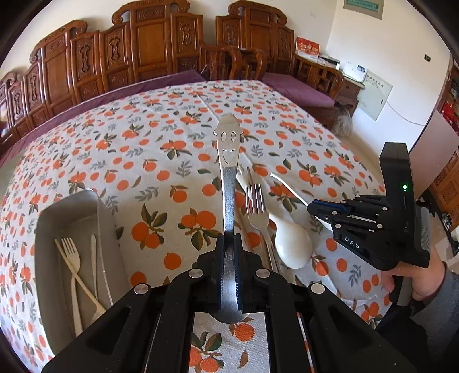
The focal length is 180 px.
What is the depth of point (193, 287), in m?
0.073
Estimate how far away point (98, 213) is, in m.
0.155
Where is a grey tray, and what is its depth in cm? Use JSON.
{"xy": [80, 215], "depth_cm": 19.0}
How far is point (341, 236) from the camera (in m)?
0.158
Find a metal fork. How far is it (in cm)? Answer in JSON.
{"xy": [257, 214], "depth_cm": 23.4}
